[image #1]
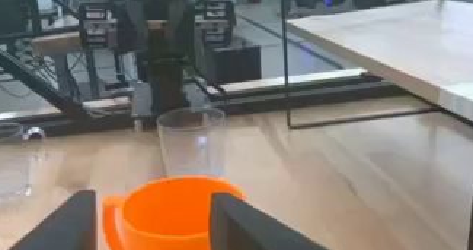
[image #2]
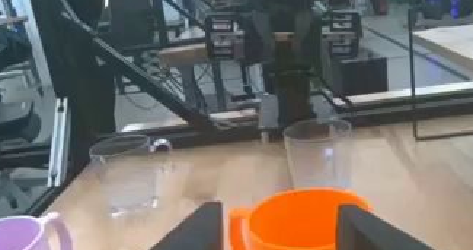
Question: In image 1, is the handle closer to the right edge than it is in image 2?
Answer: No.

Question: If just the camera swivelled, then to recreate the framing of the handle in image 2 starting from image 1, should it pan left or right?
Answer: Left.

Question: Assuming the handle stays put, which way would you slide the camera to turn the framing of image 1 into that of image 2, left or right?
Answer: Left.

